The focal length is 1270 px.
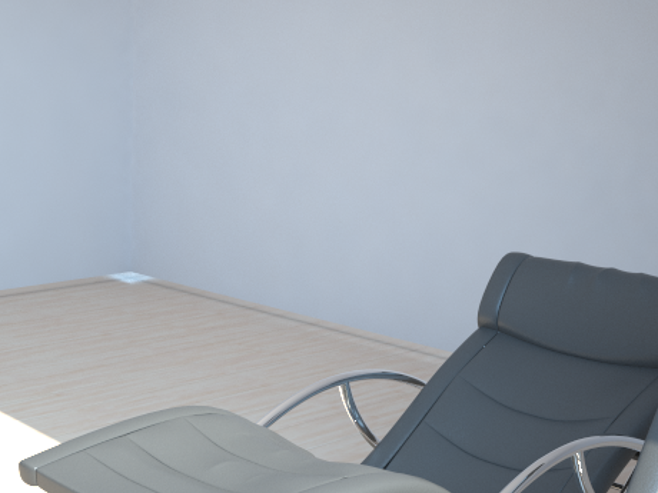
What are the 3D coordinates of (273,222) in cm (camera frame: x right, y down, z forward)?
(-32, -14, 731)

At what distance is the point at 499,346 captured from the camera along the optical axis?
3.95 meters

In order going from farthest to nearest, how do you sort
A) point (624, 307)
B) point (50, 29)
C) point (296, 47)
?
point (50, 29), point (296, 47), point (624, 307)

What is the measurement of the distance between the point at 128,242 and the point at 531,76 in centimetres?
324

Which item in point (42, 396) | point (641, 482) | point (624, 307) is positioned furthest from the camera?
point (42, 396)

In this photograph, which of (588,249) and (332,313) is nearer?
(588,249)

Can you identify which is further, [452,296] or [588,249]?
[452,296]

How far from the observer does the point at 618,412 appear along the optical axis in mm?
3528

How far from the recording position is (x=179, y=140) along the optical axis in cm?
781

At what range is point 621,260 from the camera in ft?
19.1

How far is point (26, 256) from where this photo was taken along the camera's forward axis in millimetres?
7654

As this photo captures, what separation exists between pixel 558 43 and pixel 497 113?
1.54 ft

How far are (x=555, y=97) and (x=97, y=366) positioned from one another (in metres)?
2.52

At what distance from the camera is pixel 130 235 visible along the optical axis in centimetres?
823

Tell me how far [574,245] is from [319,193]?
5.30 feet

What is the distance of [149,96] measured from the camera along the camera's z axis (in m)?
7.96

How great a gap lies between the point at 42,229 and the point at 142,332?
1.29 m

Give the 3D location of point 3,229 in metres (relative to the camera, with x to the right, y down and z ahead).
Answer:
(-1.96, -0.10, 7.51)

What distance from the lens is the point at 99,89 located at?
788cm

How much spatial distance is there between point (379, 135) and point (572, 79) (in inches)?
46.8

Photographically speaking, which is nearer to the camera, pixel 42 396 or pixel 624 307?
pixel 624 307

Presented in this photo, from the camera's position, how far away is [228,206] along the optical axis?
7.57 meters

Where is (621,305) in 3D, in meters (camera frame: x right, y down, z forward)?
(0.85, 0.17, 3.79)
